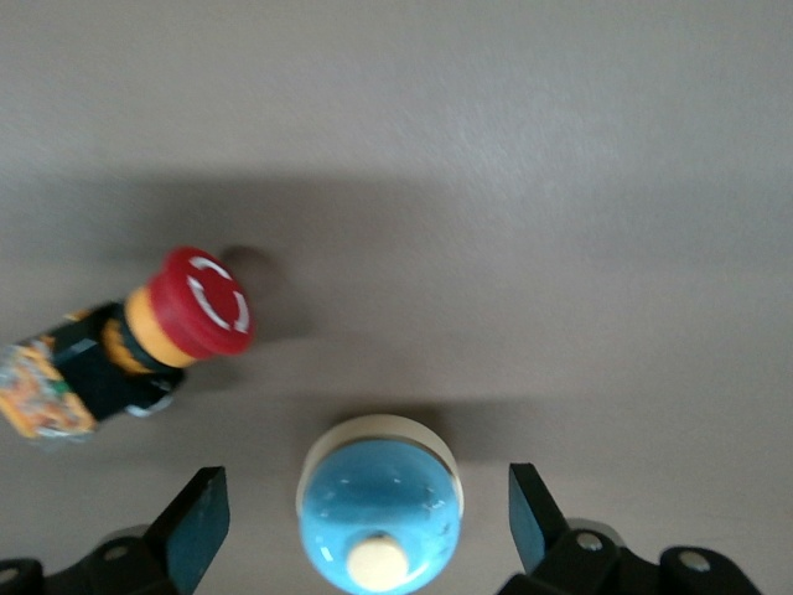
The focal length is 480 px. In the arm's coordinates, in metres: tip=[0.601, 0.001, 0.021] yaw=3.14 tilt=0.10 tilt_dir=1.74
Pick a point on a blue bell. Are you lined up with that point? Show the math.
Blue bell: at (378, 506)
Where the gripper would land: (367, 474)
Error right in the image ≈ 0.004 m
Error up in the image ≈ -0.006 m
Image right, in the arm's axes = (cos(yaw), sin(yaw)) = (cos(3.14), sin(3.14)) = (-1.000, 0.002)
Image up, in the arm's axes = (-sin(yaw), cos(yaw)) = (-0.002, -1.000)
Move = error right · image right + error up · image up = 0.004 · (-1.000, 0.002) + (-0.006) · (-0.002, -1.000) = (-0.004, 0.006) m
Goal = tip + move = (0.601, 0.001) + (-0.004, 0.006) = (0.597, 0.007) m
Distance to move = √((-0.004)² + 0.006²) = 0.007 m
Lined up (within 0.02 m)? 0.007 < 0.02, so yes
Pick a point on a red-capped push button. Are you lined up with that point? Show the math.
Red-capped push button: at (138, 340)
Where the gripper would land: (367, 474)
Error right in the image ≈ -0.069 m
Error up in the image ≈ 0.051 m
Image right, in the arm's axes = (cos(yaw), sin(yaw)) = (cos(3.14), sin(3.14)) = (-1.000, 0.002)
Image up, in the arm's axes = (-sin(yaw), cos(yaw)) = (-0.002, -1.000)
Move = error right · image right + error up · image up = -0.069 · (-1.000, 0.002) + 0.051 · (-0.002, -1.000) = (0.069, -0.051) m
Goal = tip + move = (0.601, 0.001) + (0.069, -0.051) = (0.670, -0.050) m
Distance to move = √(0.069² + (-0.051)²) = 0.086 m
Lined up (within 0.02 m)? 0.086 ≥ 0.02, so no
